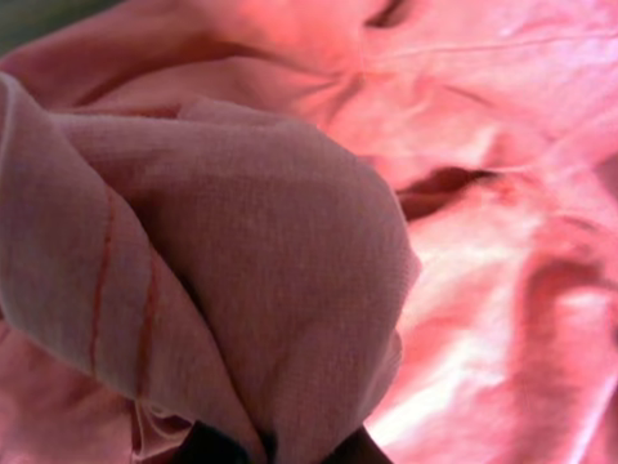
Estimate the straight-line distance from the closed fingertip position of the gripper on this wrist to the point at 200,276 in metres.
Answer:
0.03

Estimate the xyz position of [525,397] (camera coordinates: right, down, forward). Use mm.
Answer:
(101, 78, 202)

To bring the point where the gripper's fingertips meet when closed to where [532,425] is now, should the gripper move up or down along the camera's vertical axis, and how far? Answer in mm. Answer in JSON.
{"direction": "down", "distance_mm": 58}

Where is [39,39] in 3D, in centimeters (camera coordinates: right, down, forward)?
(-9.7, -6.9, 14.2)

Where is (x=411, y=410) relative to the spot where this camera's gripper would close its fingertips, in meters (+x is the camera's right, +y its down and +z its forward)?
(0.052, 0.044, 0.090)

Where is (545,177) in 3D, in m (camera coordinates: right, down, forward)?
(0.106, -0.025, 0.195)

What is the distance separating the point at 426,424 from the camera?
0.19 metres

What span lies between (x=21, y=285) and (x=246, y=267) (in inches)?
1.79

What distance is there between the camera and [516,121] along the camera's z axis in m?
0.19

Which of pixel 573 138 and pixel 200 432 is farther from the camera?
pixel 573 138

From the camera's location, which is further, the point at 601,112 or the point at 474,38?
the point at 601,112

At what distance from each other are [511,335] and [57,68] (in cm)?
21.7

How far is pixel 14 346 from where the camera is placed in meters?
0.14

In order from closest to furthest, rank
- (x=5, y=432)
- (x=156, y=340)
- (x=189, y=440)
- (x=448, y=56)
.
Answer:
(x=189, y=440), (x=156, y=340), (x=5, y=432), (x=448, y=56)

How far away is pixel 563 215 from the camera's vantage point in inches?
7.85

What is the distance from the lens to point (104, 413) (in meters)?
0.15

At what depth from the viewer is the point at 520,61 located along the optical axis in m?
0.19

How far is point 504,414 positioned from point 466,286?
65mm

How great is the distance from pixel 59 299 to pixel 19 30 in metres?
0.12

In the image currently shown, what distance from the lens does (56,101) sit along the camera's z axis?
14.3cm

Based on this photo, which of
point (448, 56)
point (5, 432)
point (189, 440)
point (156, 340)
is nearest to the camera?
point (189, 440)

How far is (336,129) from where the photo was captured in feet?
0.56

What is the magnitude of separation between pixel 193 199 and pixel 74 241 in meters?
0.03

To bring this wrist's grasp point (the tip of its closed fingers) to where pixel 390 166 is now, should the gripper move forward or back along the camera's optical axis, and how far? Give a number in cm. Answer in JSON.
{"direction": "forward", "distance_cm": 8.4}

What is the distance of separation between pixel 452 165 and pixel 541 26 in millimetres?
73

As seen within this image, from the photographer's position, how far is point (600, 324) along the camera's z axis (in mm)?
207
